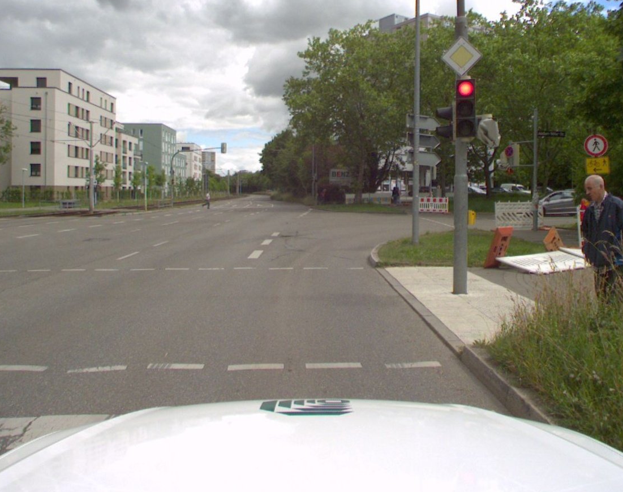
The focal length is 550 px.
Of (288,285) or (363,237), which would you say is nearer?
(288,285)

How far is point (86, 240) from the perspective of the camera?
18.1 metres

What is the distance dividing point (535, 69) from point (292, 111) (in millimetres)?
20079

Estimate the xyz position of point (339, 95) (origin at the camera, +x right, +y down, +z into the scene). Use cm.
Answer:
(225, -1207, 4386)

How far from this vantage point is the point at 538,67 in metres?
31.1

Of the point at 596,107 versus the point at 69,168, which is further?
the point at 69,168

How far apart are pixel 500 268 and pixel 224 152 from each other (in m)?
44.4

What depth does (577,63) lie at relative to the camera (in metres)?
19.0

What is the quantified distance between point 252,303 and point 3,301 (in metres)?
3.59

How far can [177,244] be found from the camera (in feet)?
53.0

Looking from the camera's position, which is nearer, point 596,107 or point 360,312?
point 360,312

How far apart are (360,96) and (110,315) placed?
124 feet

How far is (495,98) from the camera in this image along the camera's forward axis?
33315 millimetres

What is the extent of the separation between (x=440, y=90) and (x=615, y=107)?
2550 centimetres

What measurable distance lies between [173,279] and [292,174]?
6497 cm

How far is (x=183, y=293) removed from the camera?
8.46 metres

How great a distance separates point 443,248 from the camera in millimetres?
13078

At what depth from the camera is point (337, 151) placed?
49.2m

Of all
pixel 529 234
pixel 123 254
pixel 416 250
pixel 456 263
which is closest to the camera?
pixel 456 263

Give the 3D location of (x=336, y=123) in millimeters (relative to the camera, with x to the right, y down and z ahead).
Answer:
(2014, -9894, 44157)

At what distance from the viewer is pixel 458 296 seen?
7768 mm

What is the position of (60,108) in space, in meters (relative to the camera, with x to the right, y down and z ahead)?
(-33.58, -18.03, 71.03)

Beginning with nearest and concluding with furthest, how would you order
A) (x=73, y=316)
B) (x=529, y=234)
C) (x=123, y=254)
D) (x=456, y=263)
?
(x=73, y=316)
(x=456, y=263)
(x=123, y=254)
(x=529, y=234)
